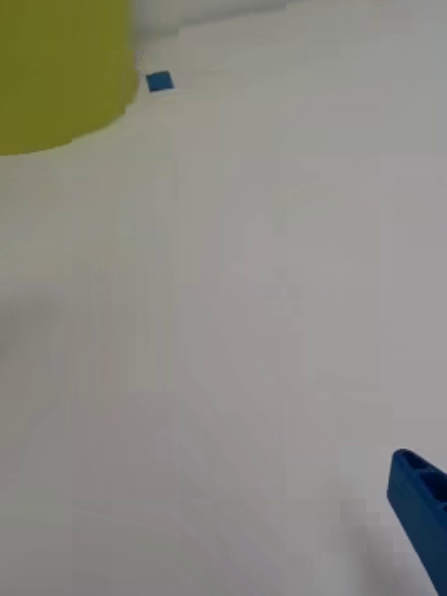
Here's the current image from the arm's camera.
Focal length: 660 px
From the camera, how far is the spot at column 287, row 59? Answer in a sentence. Answer: The camera is 501 millimetres from the spot at column 287, row 59.
From the camera, how far is the spot at column 114, row 566? Answer in a sentence. Answer: The camera is 208 millimetres from the spot at column 114, row 566.
From the camera, how far is the spot at column 195, row 312? Answer in a sentence. Answer: The camera is 295 millimetres from the spot at column 195, row 312.
From the camera, how far is the spot at column 37, row 347? Answer in a sentence. Answer: The camera is 288 millimetres from the spot at column 37, row 347.
